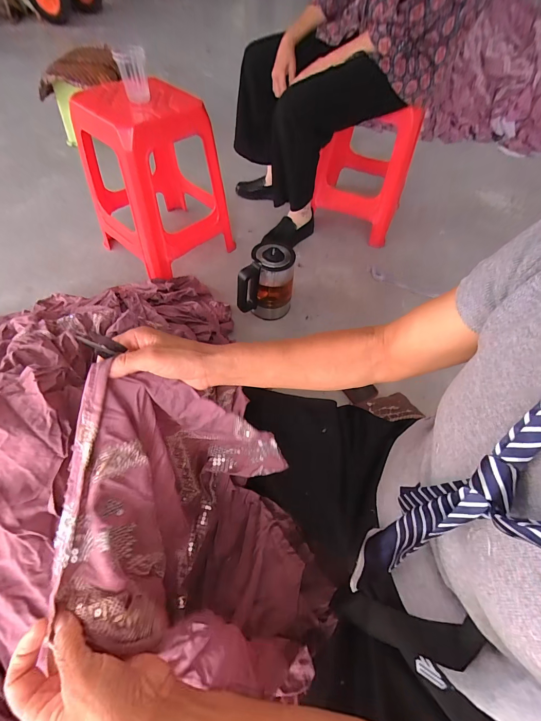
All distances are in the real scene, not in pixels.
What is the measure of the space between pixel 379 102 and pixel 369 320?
0.574m

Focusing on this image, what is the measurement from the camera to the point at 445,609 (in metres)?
0.290

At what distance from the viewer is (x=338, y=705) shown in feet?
1.094

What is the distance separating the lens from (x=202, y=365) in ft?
1.043

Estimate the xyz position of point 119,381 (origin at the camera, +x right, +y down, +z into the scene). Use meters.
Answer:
(-0.142, 0.020, 0.304)

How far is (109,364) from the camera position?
0.980 ft

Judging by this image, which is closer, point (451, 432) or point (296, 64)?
point (451, 432)

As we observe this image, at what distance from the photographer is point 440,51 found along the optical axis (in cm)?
78.2

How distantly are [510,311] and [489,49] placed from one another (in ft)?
8.481

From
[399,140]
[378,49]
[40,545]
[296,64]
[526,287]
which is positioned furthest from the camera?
[399,140]

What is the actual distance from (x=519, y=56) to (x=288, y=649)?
2.698 metres

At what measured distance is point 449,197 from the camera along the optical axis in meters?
1.347

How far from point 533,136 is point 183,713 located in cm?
244.1

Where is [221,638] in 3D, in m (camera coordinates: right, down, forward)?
(-0.053, 0.305, 0.354)

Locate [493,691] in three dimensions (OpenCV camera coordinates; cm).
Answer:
(18.4, 27.4, 26.7)

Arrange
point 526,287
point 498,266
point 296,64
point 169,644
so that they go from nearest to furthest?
point 526,287 → point 498,266 → point 169,644 → point 296,64

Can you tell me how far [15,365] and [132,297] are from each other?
0.314 m

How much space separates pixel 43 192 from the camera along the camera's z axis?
1.238 meters

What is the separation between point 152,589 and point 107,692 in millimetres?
143

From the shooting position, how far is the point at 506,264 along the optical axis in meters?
0.233

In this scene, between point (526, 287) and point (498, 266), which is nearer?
point (526, 287)

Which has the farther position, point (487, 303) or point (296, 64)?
point (296, 64)

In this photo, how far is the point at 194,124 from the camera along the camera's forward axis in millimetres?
810
